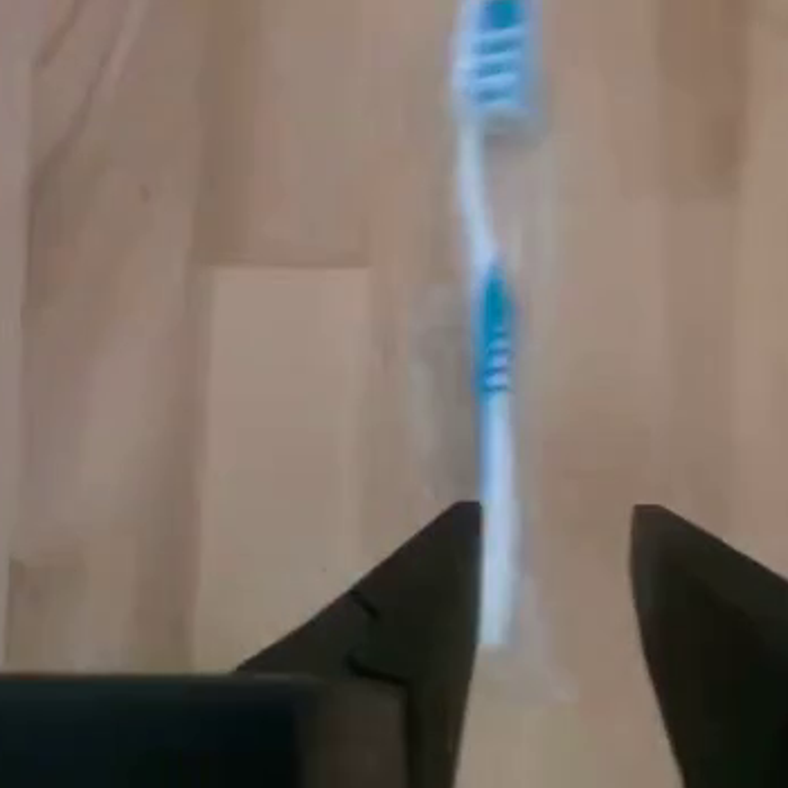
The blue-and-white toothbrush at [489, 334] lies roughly 8.4 cm from the fingertips.
